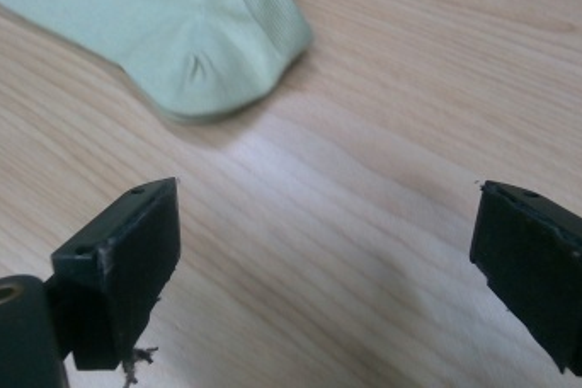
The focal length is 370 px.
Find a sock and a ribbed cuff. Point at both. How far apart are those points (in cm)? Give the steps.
Sock: at (205, 38), depth ~ 16.2 cm
Ribbed cuff: at (279, 19), depth ~ 16.3 cm
Difference across the image ~ 3.4 cm
Depth difference = 16.3 - 16.2 = 0.1 cm
Straight-line distance = sqrt(difference across the image**2 + depth difference**2) = sqrt(3.4**2 + 0.1**2) = 3.4 cm
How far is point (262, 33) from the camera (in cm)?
16.3
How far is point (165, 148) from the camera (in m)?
0.146
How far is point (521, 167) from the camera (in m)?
0.140
